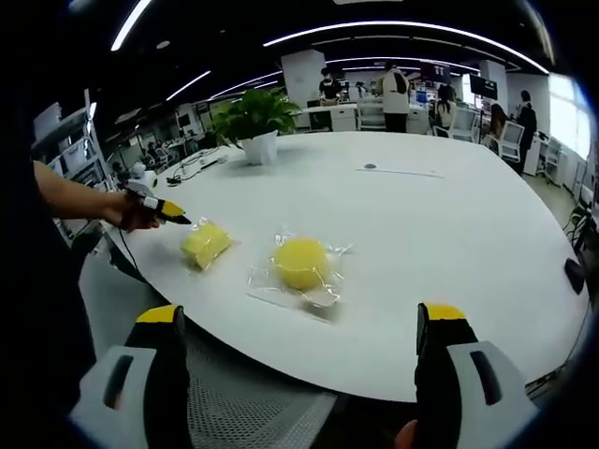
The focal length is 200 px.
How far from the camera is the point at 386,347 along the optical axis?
7.25 inches

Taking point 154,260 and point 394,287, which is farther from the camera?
point 154,260

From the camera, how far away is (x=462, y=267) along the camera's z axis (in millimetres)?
237

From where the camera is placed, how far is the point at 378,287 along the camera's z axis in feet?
0.84

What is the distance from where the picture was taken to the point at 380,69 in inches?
171.88

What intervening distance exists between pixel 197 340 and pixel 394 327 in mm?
286

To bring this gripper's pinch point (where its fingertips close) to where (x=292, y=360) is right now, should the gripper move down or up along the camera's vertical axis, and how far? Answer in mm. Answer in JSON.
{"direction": "down", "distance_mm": 113}

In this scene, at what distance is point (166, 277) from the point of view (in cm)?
34.6

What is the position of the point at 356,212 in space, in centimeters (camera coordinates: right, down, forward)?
(11.8, -1.8, 41.2)

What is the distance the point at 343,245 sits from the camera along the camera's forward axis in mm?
342

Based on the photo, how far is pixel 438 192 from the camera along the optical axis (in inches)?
16.45

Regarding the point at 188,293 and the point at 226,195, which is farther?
the point at 226,195

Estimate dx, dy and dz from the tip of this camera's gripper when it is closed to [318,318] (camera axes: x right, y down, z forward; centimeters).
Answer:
(1.2, 7.3, 11.1)

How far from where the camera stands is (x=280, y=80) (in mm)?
4673

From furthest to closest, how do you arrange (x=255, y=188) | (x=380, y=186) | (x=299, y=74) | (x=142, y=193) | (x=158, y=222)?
(x=299, y=74) > (x=255, y=188) > (x=380, y=186) > (x=158, y=222) > (x=142, y=193)

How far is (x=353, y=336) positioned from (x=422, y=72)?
356.0 cm

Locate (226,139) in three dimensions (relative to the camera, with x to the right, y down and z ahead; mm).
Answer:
(-326, -353, 759)

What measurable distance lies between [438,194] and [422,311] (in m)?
0.45

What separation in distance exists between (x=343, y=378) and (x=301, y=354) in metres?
0.06

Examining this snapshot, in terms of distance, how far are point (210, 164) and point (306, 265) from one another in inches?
38.98

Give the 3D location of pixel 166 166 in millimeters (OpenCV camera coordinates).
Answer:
(-3816, -1564, 4463)

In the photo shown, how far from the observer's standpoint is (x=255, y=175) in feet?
2.33

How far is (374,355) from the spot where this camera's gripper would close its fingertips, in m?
0.14

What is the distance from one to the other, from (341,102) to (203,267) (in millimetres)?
4131

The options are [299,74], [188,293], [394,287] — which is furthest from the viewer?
[299,74]

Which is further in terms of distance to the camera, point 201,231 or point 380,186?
point 380,186

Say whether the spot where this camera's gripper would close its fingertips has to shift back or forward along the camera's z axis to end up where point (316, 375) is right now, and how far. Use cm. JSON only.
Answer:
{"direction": "forward", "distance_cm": 4.7}
